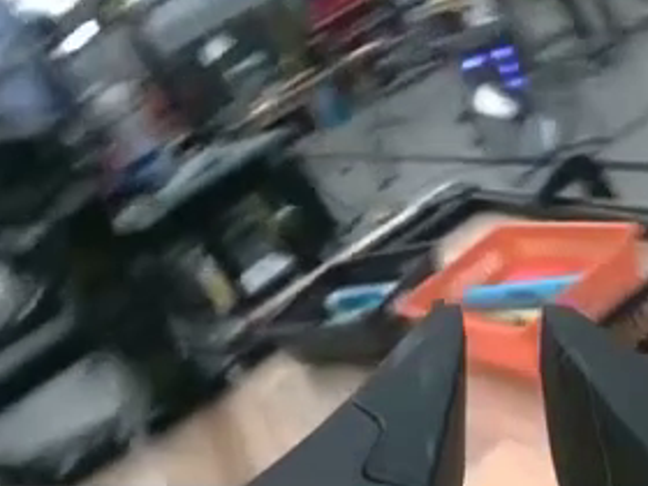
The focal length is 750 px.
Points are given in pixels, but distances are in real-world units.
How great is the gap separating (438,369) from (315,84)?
178.51 inches

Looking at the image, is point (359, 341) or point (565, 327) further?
point (359, 341)

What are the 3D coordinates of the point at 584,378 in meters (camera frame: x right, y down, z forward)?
(0.029, 0.015, 0.081)

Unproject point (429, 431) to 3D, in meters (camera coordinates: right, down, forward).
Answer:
(0.010, 0.017, 0.069)

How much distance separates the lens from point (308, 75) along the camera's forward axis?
4.51 meters

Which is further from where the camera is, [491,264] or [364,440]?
[491,264]

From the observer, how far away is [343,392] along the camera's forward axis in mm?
605

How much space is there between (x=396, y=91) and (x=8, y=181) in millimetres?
3987

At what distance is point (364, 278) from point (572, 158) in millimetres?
225

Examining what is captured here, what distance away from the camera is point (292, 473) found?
63 mm

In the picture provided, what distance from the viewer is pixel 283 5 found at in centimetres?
441.9

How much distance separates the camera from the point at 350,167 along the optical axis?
4555 millimetres

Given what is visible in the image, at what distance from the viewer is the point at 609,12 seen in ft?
13.24

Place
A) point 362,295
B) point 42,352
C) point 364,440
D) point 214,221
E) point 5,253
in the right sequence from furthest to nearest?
point 214,221
point 42,352
point 362,295
point 5,253
point 364,440

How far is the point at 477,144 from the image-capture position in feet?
11.93

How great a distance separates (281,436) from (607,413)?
1.794ft

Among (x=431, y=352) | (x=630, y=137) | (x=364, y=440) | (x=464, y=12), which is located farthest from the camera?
(x=464, y=12)

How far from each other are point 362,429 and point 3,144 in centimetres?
57.6

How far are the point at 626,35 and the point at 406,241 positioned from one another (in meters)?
3.73

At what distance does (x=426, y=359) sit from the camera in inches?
3.37

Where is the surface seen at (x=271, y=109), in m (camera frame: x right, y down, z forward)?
(-0.299, -0.808, 4.597)

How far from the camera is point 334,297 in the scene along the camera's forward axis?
0.71 m

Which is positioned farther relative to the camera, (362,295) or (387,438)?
(362,295)
